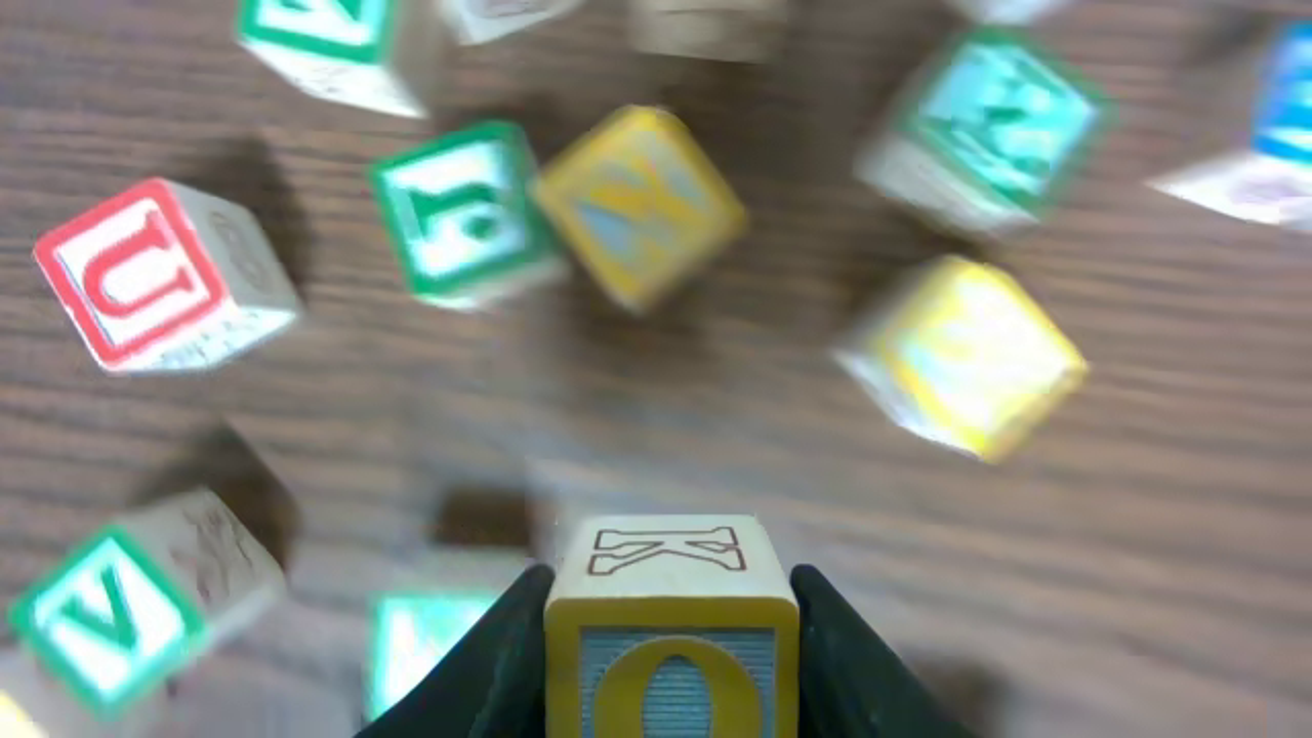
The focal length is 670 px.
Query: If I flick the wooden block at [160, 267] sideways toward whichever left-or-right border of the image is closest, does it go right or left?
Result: Left
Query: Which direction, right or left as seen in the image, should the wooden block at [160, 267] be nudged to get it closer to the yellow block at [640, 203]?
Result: Right
